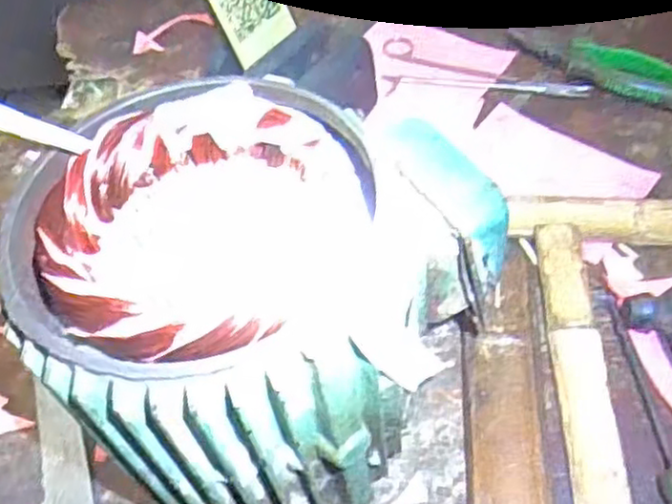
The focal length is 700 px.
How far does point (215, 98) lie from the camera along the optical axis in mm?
342

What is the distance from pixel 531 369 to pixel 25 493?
354 mm

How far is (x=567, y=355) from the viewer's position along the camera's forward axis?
0.48m

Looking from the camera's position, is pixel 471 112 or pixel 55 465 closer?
pixel 55 465

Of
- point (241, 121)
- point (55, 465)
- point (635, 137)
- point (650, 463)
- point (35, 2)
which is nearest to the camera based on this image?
point (241, 121)

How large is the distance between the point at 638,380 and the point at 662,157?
0.22 meters

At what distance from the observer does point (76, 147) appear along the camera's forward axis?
32.0 cm

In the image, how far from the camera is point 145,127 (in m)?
0.34

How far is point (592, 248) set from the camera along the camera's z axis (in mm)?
543

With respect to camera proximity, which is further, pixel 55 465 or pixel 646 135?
pixel 646 135

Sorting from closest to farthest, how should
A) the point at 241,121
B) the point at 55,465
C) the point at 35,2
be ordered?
the point at 241,121, the point at 55,465, the point at 35,2

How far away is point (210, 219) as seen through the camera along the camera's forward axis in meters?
0.37

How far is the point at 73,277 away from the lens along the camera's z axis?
0.943 feet

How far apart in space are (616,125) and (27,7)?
5.357ft

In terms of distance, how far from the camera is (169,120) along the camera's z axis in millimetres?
339

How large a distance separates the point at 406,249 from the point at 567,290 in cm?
18.0

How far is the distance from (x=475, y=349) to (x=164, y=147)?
26.7 centimetres

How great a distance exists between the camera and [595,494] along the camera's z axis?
421 mm

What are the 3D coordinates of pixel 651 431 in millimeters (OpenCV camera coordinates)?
(205, 117, 447)

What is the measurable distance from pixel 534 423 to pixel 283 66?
0.36 meters

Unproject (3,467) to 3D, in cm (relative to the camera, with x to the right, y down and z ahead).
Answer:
(-22.9, 14.8, 48.9)

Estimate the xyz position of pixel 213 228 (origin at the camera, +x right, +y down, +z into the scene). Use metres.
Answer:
(-0.064, -0.012, 0.370)
